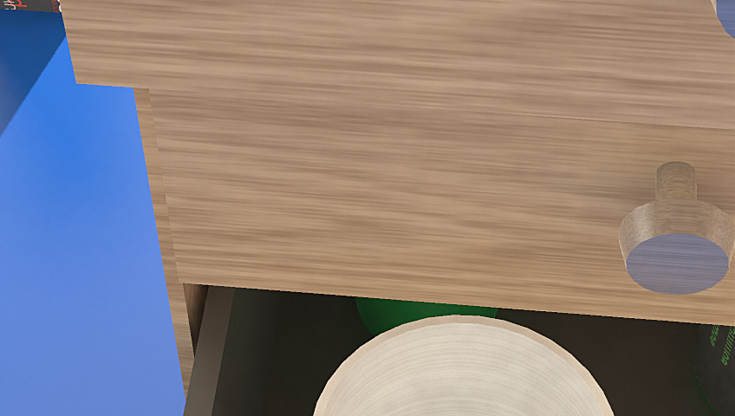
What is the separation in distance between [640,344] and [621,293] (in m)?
0.17

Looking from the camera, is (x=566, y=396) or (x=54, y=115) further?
(x=54, y=115)

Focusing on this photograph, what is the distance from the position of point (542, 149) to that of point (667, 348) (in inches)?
8.73

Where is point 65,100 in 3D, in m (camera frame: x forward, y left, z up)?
(0.887, 0.158, 0.056)

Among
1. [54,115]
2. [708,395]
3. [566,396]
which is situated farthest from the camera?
[54,115]

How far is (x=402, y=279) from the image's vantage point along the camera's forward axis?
0.46 m

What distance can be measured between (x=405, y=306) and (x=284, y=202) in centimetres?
15.1

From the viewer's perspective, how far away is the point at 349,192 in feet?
1.43

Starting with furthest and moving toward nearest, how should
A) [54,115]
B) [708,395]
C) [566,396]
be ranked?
[54,115], [708,395], [566,396]

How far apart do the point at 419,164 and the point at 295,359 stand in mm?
206

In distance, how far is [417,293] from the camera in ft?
1.53

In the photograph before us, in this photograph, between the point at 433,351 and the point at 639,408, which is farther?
the point at 639,408

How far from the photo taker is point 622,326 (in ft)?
2.04

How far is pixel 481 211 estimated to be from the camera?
0.44m

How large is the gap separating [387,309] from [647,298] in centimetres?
15.2

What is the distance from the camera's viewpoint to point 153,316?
31.45 inches

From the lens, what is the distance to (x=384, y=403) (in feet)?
1.81

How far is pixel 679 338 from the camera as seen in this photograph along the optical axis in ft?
2.03

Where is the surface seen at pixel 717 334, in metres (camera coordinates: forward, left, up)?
(0.573, -0.118, -0.043)

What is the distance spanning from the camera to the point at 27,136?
0.87 m

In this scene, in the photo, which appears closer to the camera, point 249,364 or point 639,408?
point 249,364

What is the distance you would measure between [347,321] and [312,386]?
31mm

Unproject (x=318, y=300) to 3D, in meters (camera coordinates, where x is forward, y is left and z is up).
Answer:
(0.632, 0.018, -0.034)
